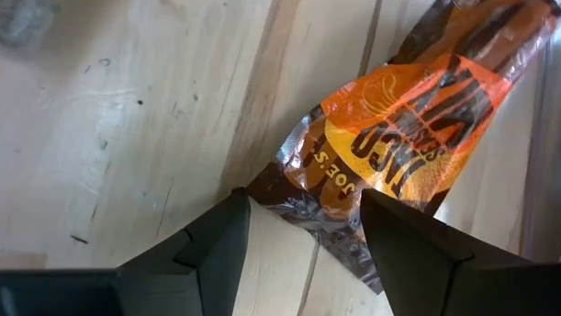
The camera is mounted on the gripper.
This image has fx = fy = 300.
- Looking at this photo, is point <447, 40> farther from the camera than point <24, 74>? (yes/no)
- yes
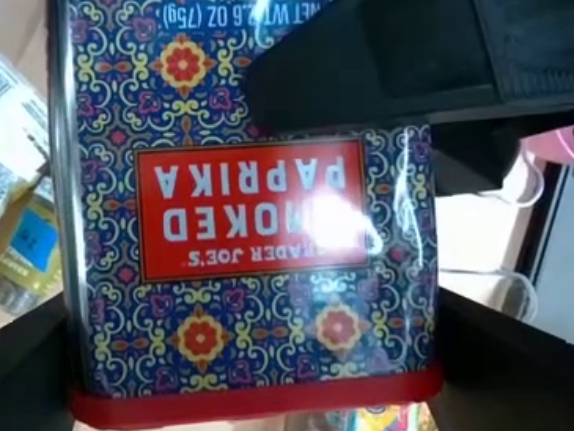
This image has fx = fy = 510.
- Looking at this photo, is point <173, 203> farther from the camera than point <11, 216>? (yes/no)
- no
